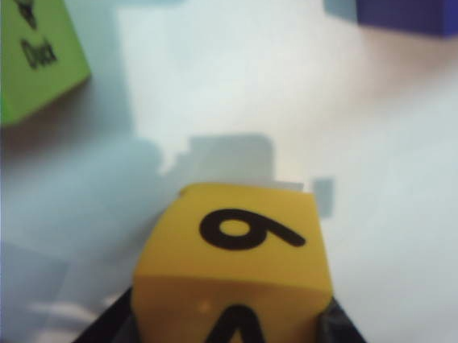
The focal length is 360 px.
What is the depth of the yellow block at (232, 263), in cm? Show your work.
True size ≈ 4.7 cm
Opposite edges: (139, 263), (326, 263)
Apparent size = 326 − 139 = 187 px
Distance = focal length × true size ÷ apparent size = 360 × 4.7 ÷ 187 = 9.0 cm
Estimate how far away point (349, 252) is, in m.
0.161
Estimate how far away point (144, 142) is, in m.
0.129
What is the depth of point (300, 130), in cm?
13.6
